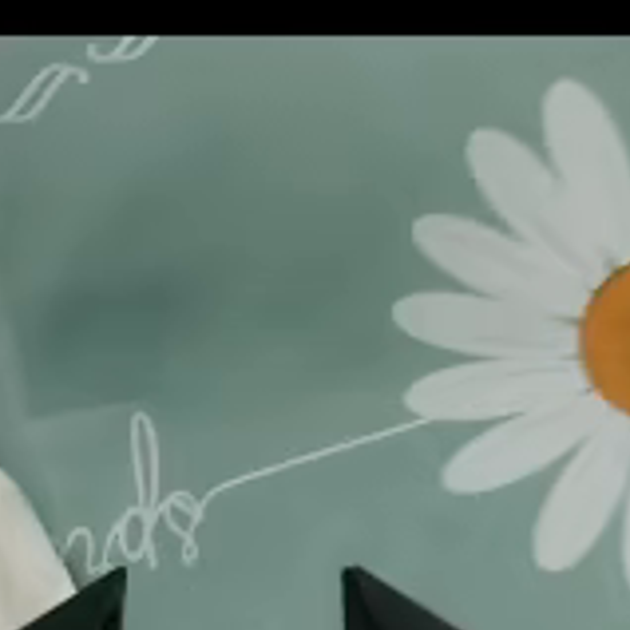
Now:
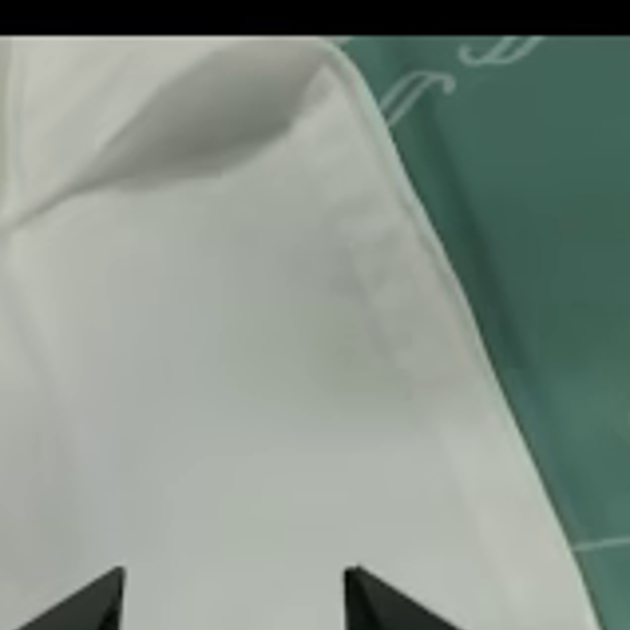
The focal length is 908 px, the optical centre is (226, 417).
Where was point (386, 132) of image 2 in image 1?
moved
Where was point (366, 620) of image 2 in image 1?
on the gripper
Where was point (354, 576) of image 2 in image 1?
on the gripper
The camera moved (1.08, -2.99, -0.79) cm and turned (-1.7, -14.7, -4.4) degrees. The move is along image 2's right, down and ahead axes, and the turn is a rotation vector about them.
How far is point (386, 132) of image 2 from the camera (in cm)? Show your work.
Same point in image 1: it moved, so can't triangulate
Estimated depth ~ 22.3 cm
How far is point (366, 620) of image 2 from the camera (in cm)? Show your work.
Same point in image 1: it moves with the camera, so can't triangulate
Estimated depth ~ 17.4 cm
